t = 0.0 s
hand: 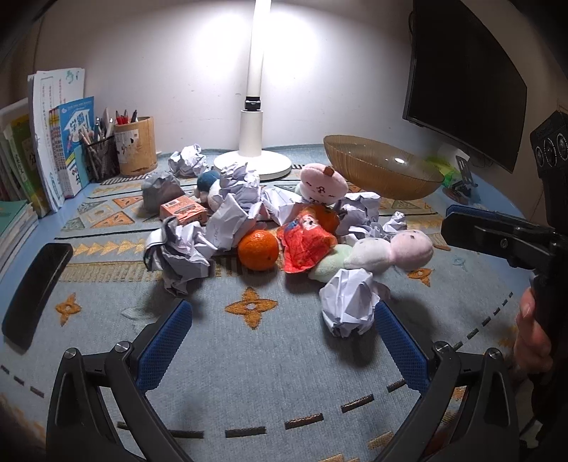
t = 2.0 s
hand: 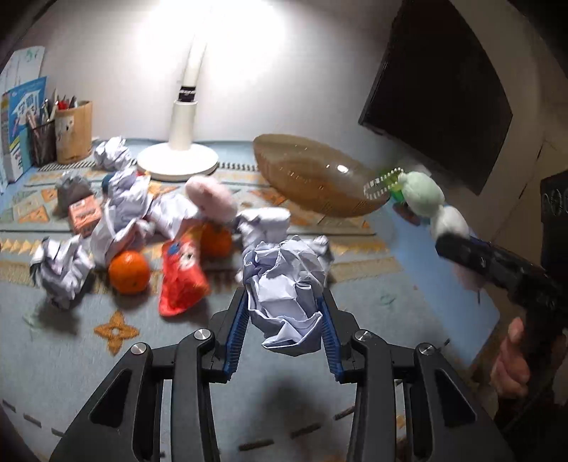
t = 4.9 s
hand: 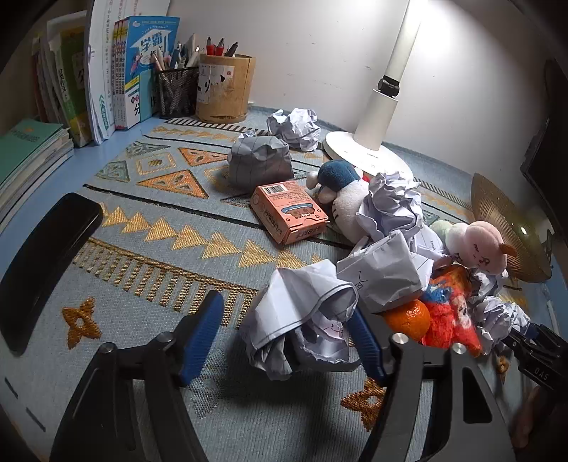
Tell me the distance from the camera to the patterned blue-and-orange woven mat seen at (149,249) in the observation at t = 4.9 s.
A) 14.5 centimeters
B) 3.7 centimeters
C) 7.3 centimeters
A

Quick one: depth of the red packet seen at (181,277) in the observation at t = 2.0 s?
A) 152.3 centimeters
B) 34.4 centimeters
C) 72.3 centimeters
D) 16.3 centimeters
D

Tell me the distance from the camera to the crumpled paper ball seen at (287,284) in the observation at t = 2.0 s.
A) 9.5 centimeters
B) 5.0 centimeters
A

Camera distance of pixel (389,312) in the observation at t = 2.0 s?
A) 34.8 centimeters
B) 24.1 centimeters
B

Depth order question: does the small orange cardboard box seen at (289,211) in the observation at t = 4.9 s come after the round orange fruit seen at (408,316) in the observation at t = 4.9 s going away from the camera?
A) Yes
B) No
A

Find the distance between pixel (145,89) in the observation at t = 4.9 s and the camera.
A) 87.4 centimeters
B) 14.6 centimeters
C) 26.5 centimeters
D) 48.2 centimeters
C

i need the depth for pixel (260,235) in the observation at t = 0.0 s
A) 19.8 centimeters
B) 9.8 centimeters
A

